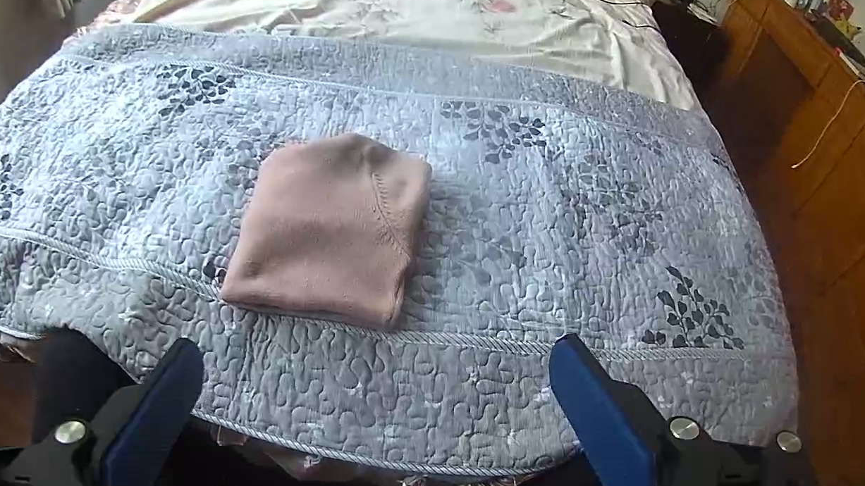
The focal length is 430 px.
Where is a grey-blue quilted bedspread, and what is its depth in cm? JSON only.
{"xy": [593, 210], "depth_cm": 61.4}
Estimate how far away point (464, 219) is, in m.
0.607
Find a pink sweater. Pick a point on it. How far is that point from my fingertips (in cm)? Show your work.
Where the fingertips would meet: at (379, 334), depth ~ 12.9 cm
Pink sweater: at (334, 210), depth ~ 54.8 cm
Ahead = object depth - fingertip depth = 54.8 - 12.9 = 41.9 cm
Right of the fingertips ~ -5.4 cm
Down from the fingertips ~ -4.2 cm
Distance = sqrt(ahead**2 + right**2 + down**2) = sqrt(41.9**2 + (-5.4)**2 + (-4.2)**2) = 42.5 cm
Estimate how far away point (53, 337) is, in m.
0.423
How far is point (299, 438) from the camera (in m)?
0.429
